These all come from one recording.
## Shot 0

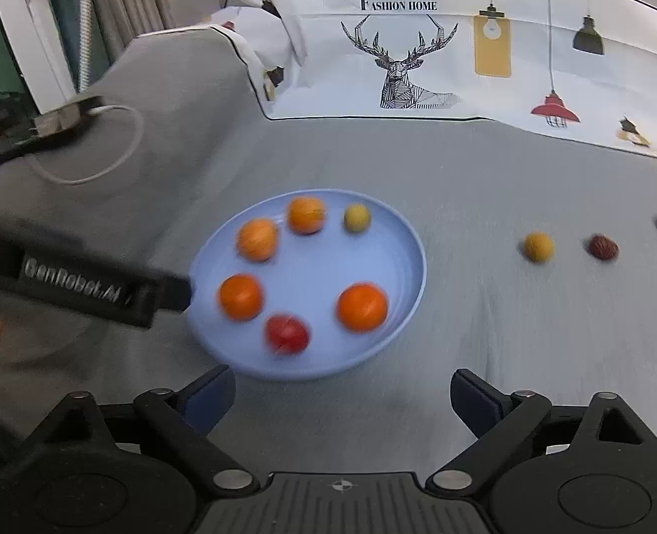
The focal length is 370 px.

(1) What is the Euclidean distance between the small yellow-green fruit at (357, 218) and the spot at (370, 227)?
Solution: 0.015 m
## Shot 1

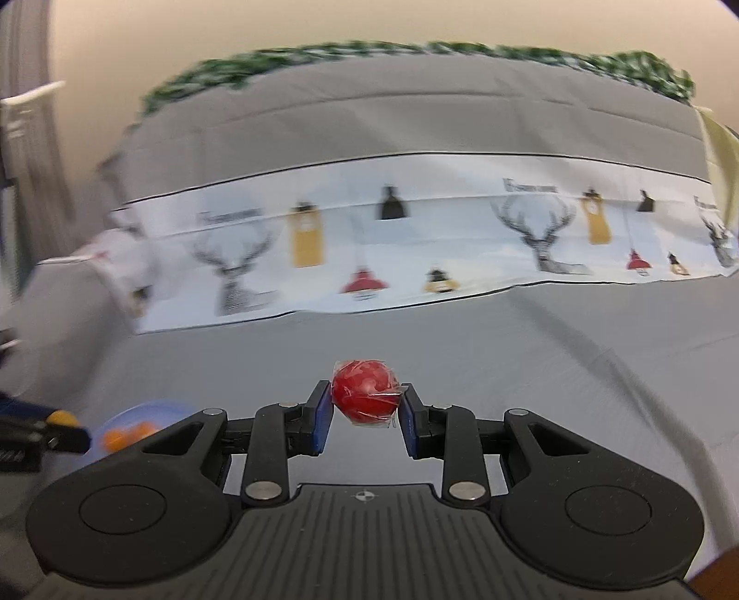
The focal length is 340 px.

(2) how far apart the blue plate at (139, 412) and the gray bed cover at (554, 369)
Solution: 0.550 m
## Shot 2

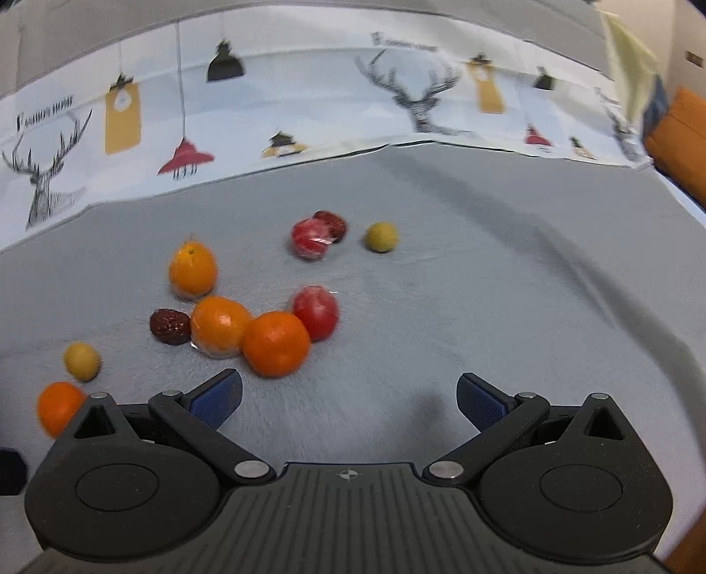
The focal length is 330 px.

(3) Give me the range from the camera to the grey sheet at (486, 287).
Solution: 0.236 m
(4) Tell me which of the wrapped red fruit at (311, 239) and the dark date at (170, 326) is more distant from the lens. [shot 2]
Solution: The wrapped red fruit
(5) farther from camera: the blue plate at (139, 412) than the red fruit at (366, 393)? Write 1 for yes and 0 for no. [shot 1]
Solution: 1
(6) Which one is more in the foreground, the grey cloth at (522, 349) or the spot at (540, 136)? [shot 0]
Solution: The grey cloth at (522, 349)
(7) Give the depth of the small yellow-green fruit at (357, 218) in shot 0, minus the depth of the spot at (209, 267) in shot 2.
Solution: 0.119 m
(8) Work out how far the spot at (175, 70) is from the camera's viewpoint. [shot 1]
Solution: 0.634 m
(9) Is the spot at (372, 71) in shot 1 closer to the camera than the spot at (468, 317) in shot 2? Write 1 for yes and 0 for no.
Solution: 0
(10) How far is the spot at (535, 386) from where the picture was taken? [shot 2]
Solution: 0.177 m
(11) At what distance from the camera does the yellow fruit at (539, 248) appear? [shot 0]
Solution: 0.294 m
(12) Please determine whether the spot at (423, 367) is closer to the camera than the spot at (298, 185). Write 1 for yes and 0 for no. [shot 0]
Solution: 1
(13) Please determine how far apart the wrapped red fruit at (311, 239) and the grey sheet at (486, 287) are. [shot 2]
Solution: 0.138 m
